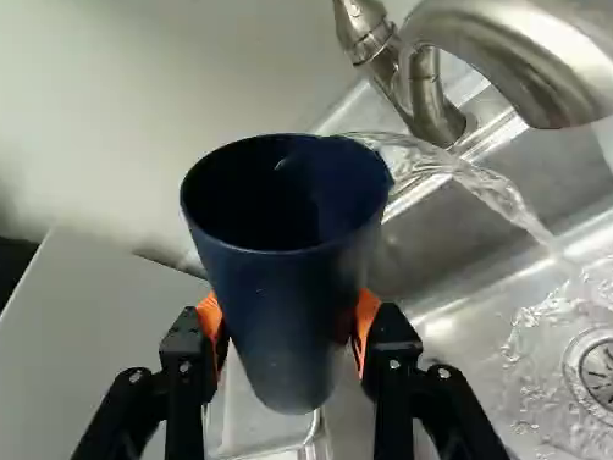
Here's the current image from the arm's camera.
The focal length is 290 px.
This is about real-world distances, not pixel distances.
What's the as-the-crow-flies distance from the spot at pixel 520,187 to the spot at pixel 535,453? approx. 32.3 cm
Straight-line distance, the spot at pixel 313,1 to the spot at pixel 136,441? approx. 42.3 cm
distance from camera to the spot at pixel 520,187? approx. 37.0 cm
